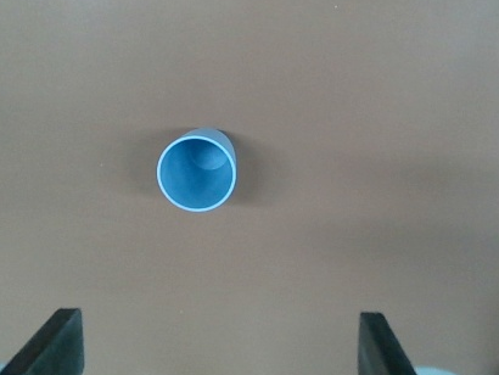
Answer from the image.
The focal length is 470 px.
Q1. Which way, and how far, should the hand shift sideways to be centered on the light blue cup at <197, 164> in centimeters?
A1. left 5.6 centimetres

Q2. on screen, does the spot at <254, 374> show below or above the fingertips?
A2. below

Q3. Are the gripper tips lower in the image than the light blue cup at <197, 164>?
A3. yes

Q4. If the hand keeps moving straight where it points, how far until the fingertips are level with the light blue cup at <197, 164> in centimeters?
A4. about 41.2 centimetres

